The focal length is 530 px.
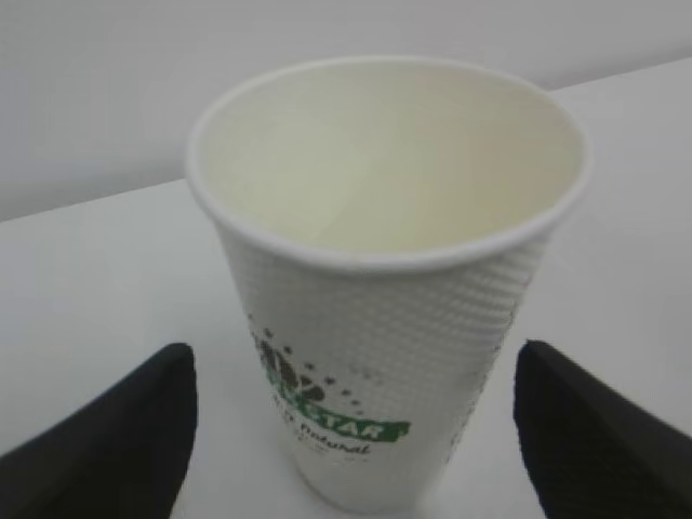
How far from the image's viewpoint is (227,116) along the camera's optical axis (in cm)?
12.7

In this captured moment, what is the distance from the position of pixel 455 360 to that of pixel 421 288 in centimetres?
3.0

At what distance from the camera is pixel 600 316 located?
23.0 centimetres

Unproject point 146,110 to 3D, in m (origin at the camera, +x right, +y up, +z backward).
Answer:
(-0.113, 0.074, -0.303)

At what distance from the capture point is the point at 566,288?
0.799 feet

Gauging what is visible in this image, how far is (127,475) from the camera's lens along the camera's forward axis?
7.9 cm

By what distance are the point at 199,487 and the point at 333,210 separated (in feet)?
0.326

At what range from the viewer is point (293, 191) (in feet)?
0.515

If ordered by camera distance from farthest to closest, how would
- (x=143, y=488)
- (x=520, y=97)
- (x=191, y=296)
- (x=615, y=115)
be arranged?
(x=615, y=115)
(x=191, y=296)
(x=520, y=97)
(x=143, y=488)

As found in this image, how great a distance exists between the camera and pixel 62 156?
11.73 inches

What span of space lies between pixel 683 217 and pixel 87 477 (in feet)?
1.002

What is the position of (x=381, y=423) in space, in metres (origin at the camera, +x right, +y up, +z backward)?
(0.008, -0.042, -0.123)

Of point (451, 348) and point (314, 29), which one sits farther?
point (314, 29)

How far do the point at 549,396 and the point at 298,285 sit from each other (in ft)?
0.159

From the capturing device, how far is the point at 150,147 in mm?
318

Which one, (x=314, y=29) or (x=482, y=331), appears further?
(x=314, y=29)

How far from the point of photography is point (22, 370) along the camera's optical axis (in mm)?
209

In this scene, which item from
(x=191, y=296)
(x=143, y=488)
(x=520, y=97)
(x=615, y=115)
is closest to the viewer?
(x=143, y=488)

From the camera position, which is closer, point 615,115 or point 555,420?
point 555,420

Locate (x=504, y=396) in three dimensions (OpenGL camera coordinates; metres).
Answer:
(0.059, -0.057, -0.199)

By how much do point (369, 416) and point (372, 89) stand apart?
0.090 metres

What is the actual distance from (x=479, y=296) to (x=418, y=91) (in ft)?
0.243

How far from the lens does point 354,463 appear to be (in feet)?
0.459
